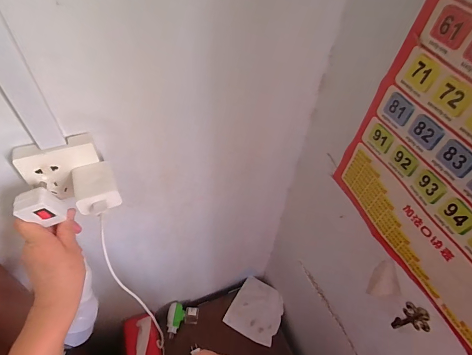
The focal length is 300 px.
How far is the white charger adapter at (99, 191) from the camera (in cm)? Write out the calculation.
Opposite edges: (85, 165), (101, 213)
Actual size ≈ 6.2 cm
Size in pixels = √((101 − 85)² + (213 − 165)²) = 51 px
Depth = focal length × actual size / size in pixels = 300 × 6.2 / 51 = 36.5 cm
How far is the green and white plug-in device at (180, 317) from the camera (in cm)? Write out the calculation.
Opposite edges: (172, 302), (172, 338)
Actual size ≈ 10.0 cm
Size in pixels = 338 − 302 = 36 px
Depth = focal length × actual size / size in pixels = 300 × 10.0 / 36 = 83.3 cm
